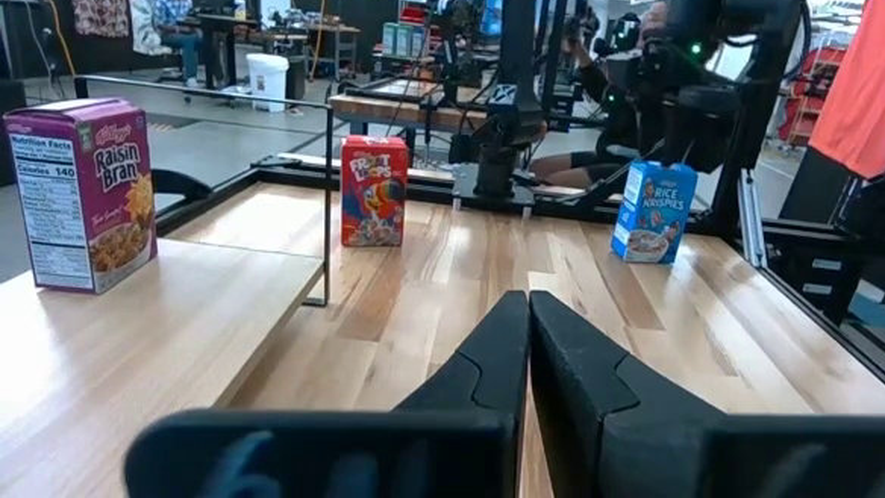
Operator question: is the Raisin Bran box @ (79, 140) to the gripper's left in this view?
Answer: yes
Still short of the Raisin Bran box @ (79, 140) after the jaws advance 5 inches straight ahead?
Answer: yes
